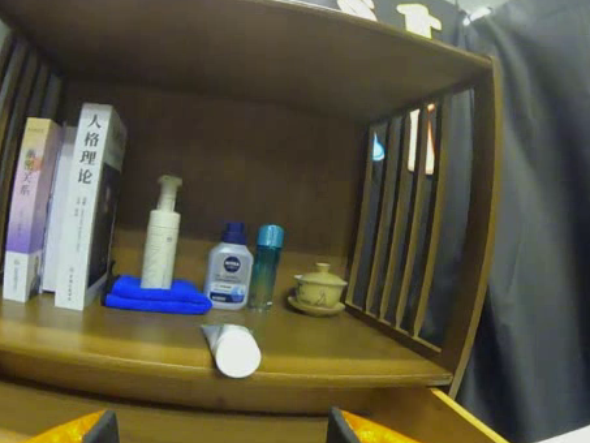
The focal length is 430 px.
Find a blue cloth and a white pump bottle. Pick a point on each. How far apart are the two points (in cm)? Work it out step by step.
Blue cloth: at (180, 300), depth ≈ 53.2 cm
White pump bottle: at (163, 218), depth ≈ 57.3 cm
Difference across the image ≈ 12.6 cm
Depth difference = 57.3 − 53.2 = 4.1 cm
Straight-line distance = √(difference across the image² + depth difference²) = √(12.6² + 4.1²) = 13.3 cm
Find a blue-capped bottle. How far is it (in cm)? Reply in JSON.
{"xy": [261, 293], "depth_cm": 61.2}
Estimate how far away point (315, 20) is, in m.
0.370
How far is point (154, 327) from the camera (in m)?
0.450
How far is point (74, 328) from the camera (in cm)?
39.4
